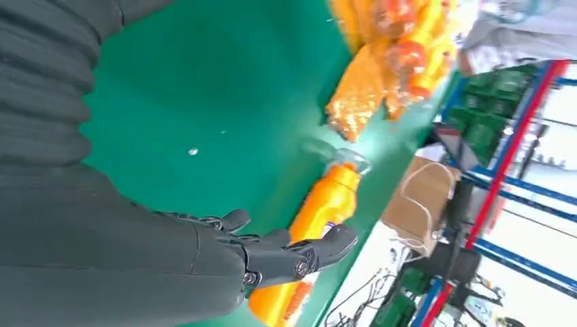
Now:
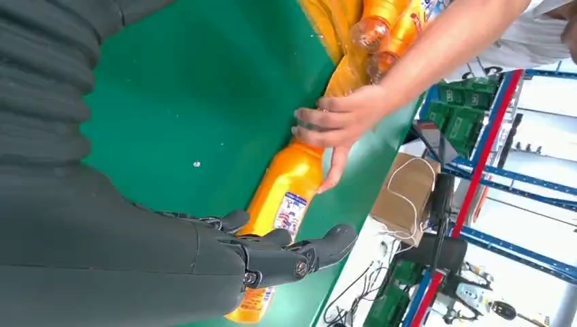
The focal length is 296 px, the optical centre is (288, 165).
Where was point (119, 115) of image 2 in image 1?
[104, 91]
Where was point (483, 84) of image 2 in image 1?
[508, 91]
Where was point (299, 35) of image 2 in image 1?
[314, 18]
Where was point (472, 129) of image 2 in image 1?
[493, 137]
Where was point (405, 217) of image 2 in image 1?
[418, 225]
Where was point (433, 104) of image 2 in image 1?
[454, 110]
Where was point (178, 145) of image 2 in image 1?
[172, 130]
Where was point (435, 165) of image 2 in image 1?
[454, 172]
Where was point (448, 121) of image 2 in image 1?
[469, 128]
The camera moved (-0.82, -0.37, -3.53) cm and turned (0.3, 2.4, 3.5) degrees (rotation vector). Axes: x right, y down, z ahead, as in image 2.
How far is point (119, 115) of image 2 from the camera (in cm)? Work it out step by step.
Same point in image 1: (104, 91)
Lens distortion: small
With the camera's turn undone = (104, 91) rotated by (-0.3, -2.4, -3.5) degrees = (82, 103)
Disparity in x = 82 - 119 = -37 px
Pixels from centre = 82 - 288 = -206 px
Depth = (focal length × move right - pixels from centre × move ahead) / disparity = (296 × (-0.82) - (-206) × (-3.53)) / (-37) = (-242.72 - 727.18) / (-37) = -969.9 / (-37) = 26.2 cm
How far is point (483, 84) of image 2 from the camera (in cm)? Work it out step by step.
Same point in image 1: (508, 91)
Lens distortion: small
With the camera's turn undone = (508, 91) rotated by (-0.3, -2.4, -3.5) degrees = (484, 82)
Disparity in y = 82 - 84 = -2 px, too small to triangulate
Depth by eye ≈ 271.9 cm
